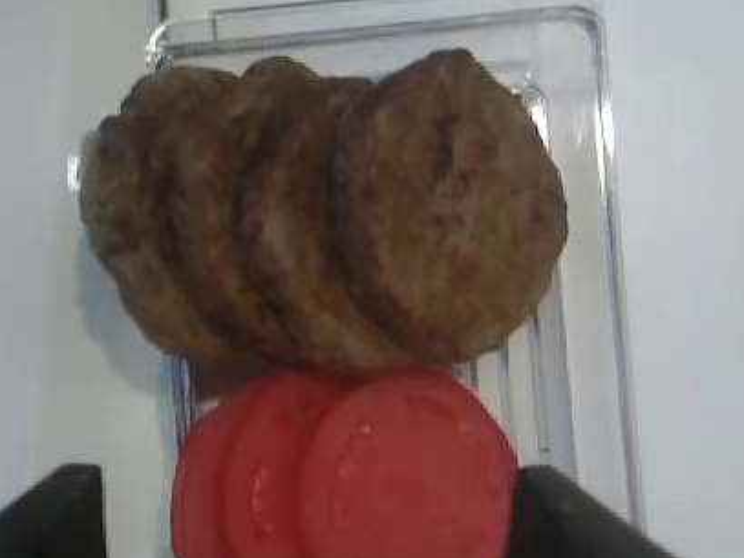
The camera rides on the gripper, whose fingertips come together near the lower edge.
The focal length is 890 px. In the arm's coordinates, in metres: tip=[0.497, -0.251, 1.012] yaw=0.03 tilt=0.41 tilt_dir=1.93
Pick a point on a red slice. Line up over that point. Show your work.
Red slice: pixel (295, 399)
Spot straight below the gripper: (373, 433)
Offset right in the image ≈ -0.023 m
Offset up in the image ≈ 0.011 m
Image right, in the arm's axes = (cos(yaw), sin(yaw)) = (cos(0.03), sin(0.03)) = (1.000, 0.030)
Image up, in the arm's axes = (-sin(yaw), cos(yaw)) = (-0.030, 1.000)
Move = offset right · image right + offset up · image up = -0.023 · (1.000, 0.030) + 0.011 · (-0.030, 1.000) = (-0.023, 0.010) m
Target = tip + move = (0.497, -0.251) + (-0.023, 0.010) = (0.474, -0.241) m
Length of the move = √((-0.023)² + 0.010²) = 0.025 m
Lined up before moving (within 0.02 m)? 0.025 ≥ 0.02, so no
